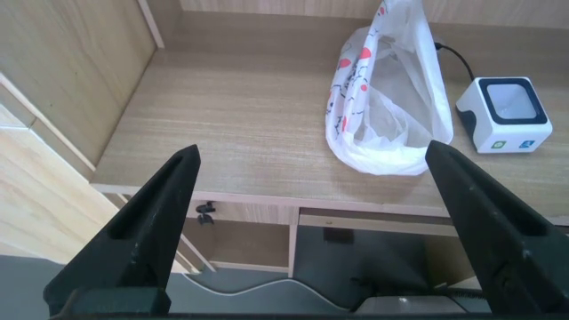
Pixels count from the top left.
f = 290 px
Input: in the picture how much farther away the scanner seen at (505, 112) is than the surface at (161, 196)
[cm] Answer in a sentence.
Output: Along the optical axis, the scanner seen at (505, 112) is offset behind the surface at (161, 196) by 35.2 cm.
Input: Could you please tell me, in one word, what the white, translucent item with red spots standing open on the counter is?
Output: Bag
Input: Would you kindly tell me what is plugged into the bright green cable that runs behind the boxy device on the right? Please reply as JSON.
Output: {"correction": "The cable behind the boxy device is black, not bright green.", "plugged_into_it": "not clear from the photo"}
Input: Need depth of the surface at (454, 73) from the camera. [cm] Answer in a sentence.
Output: Measured from the camera, the surface at (454, 73) is 58.4 cm away.
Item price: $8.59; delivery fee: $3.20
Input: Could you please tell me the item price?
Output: The item price is $8.59.
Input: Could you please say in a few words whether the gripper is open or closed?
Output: It is open.
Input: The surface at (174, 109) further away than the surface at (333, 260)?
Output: No
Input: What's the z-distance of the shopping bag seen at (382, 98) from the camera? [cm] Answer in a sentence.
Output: The range from the camera to the shopping bag seen at (382, 98) is 52.1 cm.
